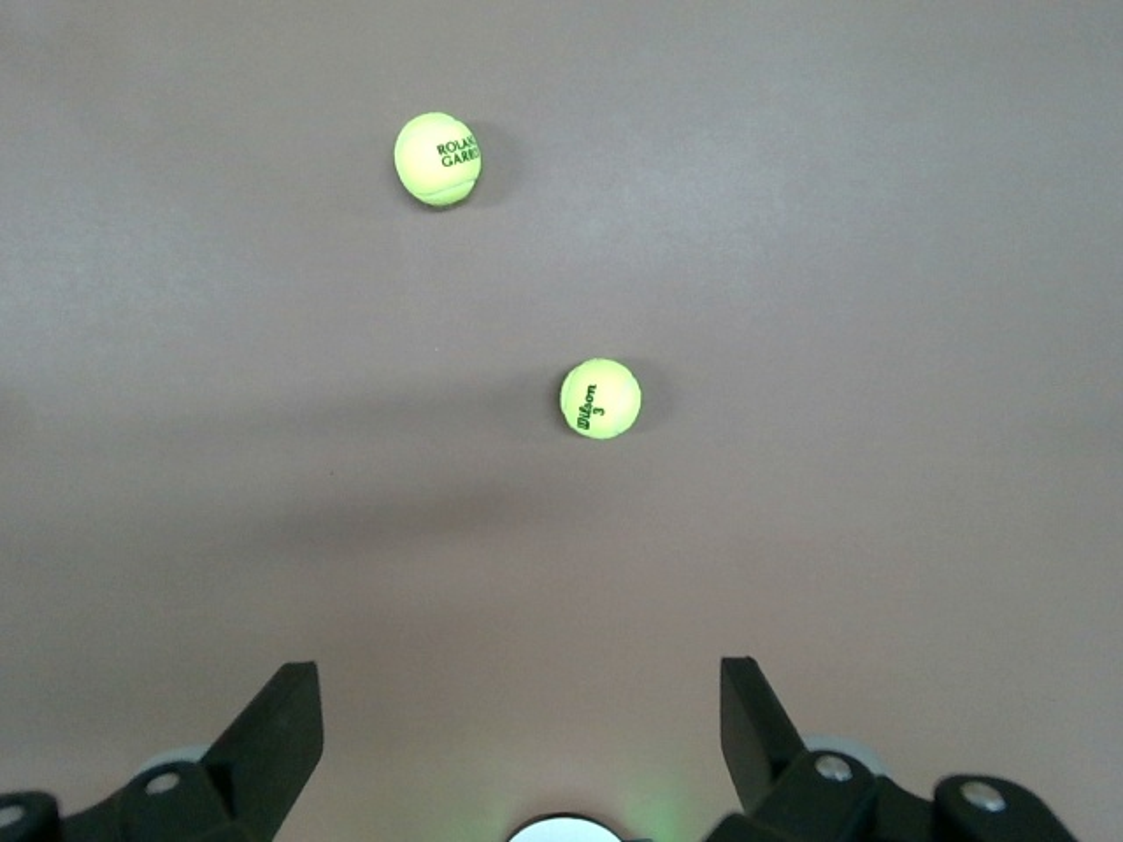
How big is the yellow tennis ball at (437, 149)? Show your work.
Physical size: about 6.9 cm
Endpoints: (437, 113), (437, 206)
Apparent size = 206 - 113 = 93 px
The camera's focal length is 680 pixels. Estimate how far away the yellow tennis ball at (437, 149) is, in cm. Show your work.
Distance = focal length * physical size / apparent size = 680 * 6.9 / 93 = 50.5 cm
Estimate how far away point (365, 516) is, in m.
0.642
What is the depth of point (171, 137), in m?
0.575
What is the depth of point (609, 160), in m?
0.577
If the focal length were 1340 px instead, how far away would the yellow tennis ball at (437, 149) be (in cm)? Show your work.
Distance = focal length * physical size / apparent size = 1340 * 6.9 / 93 = 99.4 cm
